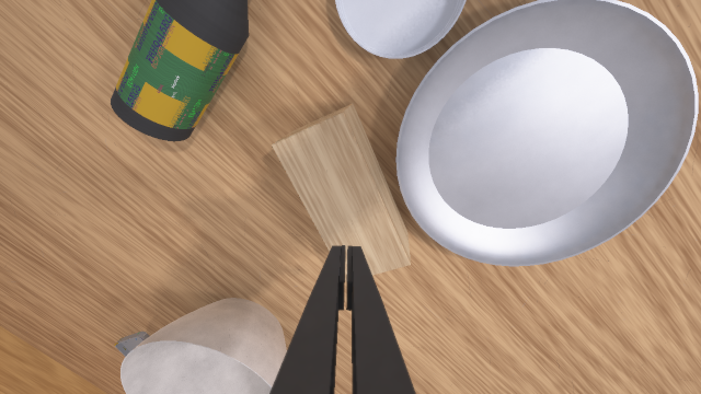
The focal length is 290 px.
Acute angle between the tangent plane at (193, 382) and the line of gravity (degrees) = 22°
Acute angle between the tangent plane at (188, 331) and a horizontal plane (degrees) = 78°
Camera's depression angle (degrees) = 65°
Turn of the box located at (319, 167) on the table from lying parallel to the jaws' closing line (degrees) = 64°
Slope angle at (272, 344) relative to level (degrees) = 68°
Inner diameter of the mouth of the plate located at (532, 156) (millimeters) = 221 mm
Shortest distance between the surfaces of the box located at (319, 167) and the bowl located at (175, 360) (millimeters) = 127 mm
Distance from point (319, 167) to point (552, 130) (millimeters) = 205 mm
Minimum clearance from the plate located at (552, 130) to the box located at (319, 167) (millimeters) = 13 mm
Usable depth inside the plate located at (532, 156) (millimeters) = 21 mm
